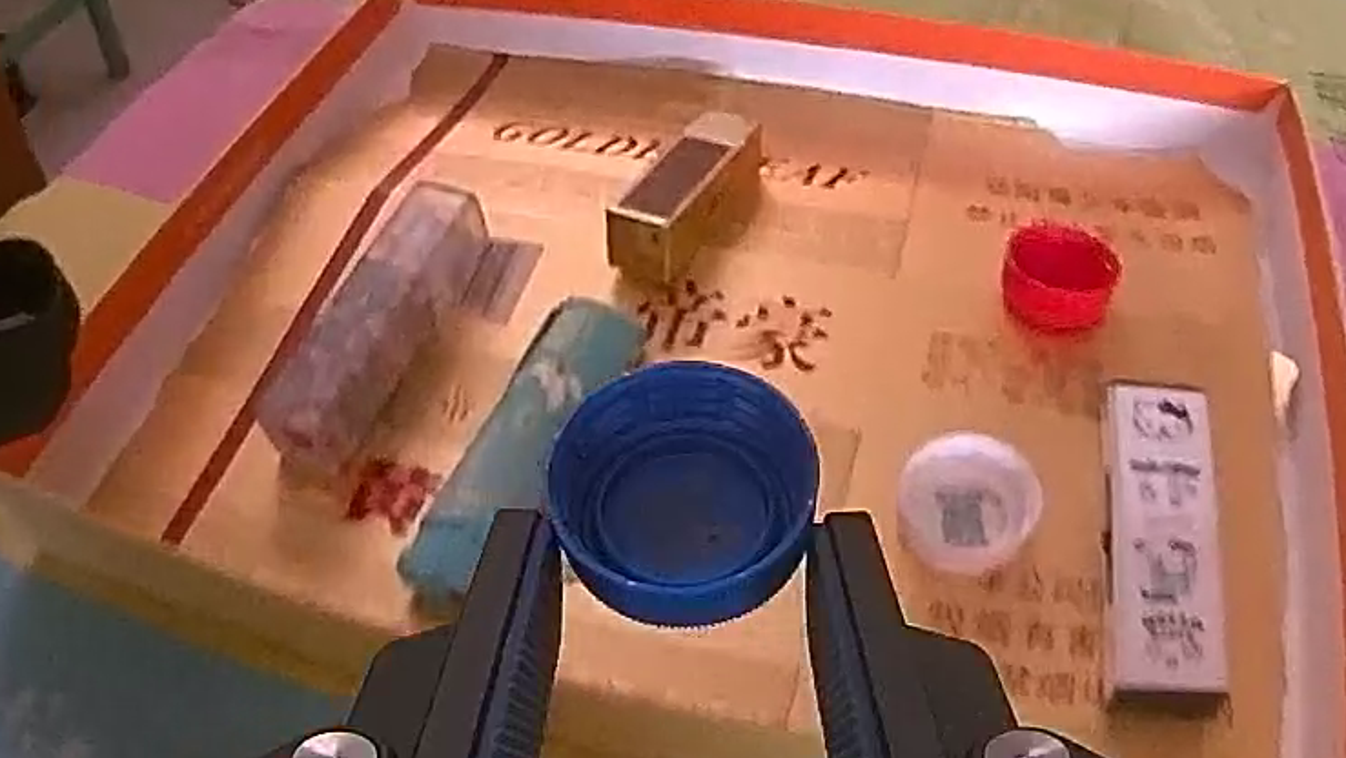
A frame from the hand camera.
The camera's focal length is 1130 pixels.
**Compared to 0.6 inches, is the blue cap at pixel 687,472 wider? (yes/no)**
yes

